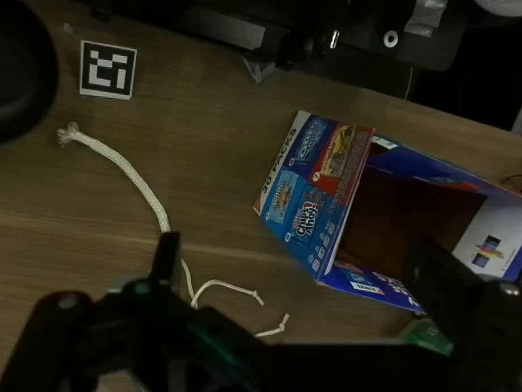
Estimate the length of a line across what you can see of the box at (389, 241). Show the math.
Physical span ≈ 16.2 cm
Edge pixels: (367, 296), (426, 154)
Apparent span = √((426 - 367)² + (296 - 154)²) = 154 px
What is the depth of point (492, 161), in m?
0.72
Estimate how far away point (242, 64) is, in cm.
57.3
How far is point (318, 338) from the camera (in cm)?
72.9
